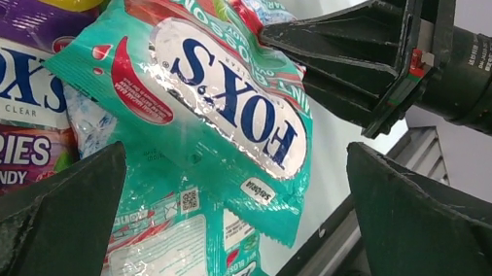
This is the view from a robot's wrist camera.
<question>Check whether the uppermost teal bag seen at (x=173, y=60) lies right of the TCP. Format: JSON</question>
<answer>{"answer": false}</answer>
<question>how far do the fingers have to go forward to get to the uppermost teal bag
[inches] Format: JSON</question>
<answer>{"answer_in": 1.3}</answer>
